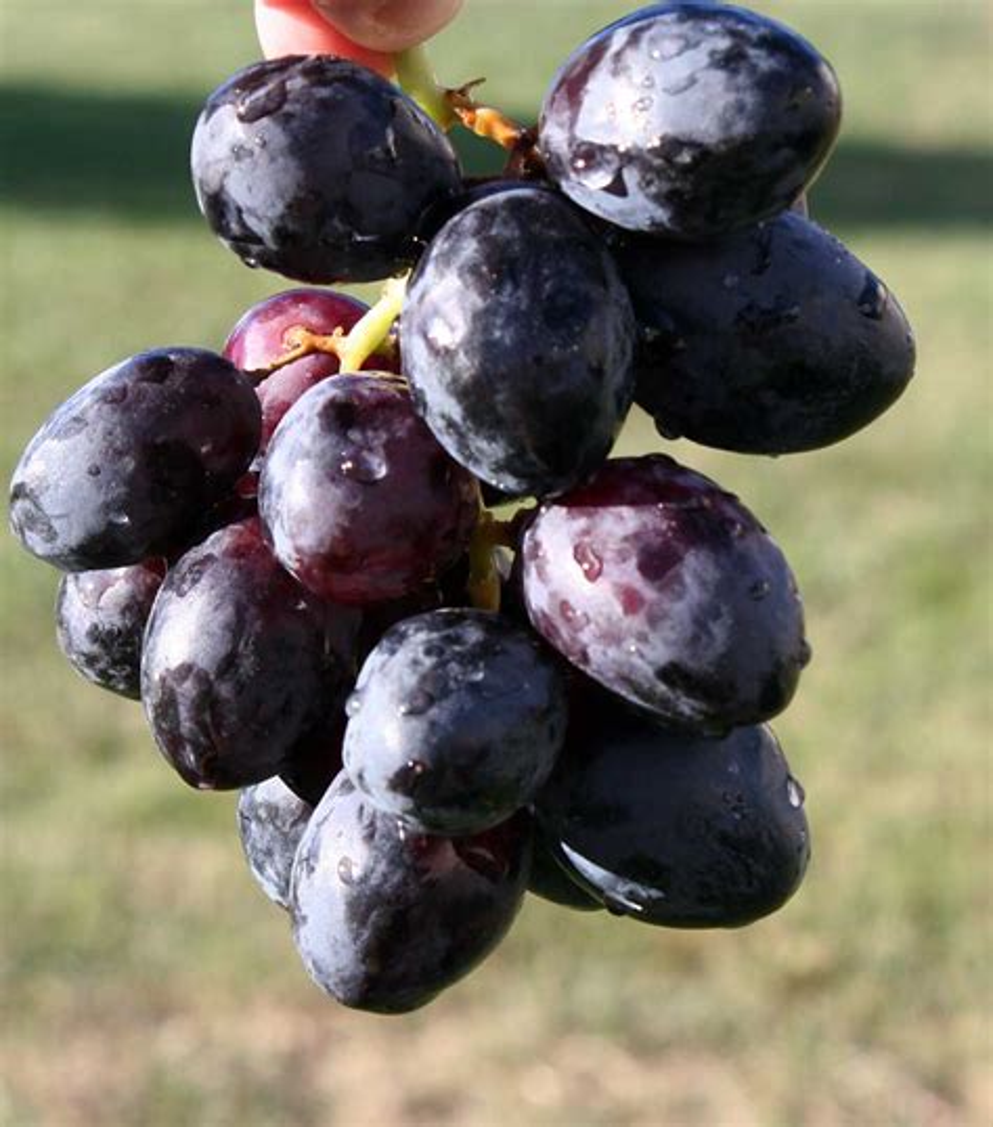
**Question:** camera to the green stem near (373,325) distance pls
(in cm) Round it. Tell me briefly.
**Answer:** The camera is 30 cm from the green stem near (373,325).

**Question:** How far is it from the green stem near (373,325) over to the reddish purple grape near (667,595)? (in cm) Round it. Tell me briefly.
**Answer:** ~5 cm

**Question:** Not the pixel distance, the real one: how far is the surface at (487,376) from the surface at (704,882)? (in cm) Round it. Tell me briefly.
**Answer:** Looks like 6 cm.

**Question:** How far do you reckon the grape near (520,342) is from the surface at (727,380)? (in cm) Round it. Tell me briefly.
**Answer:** About 2 cm, straight-line.

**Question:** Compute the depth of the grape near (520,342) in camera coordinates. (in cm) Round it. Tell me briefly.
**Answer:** I'd estimate 27 cm.

